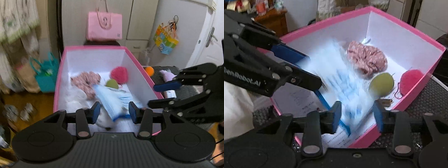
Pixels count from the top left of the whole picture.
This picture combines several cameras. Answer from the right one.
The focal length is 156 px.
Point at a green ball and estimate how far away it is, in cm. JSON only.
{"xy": [381, 84], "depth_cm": 29.4}
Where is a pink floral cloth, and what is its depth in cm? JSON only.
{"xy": [367, 58], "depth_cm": 32.1}
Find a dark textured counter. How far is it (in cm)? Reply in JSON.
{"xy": [438, 98], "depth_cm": 31.6}
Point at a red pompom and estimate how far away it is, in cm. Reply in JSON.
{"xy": [411, 80], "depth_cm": 29.3}
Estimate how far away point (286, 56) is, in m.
0.186
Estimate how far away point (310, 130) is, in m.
0.074
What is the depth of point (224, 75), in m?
0.081
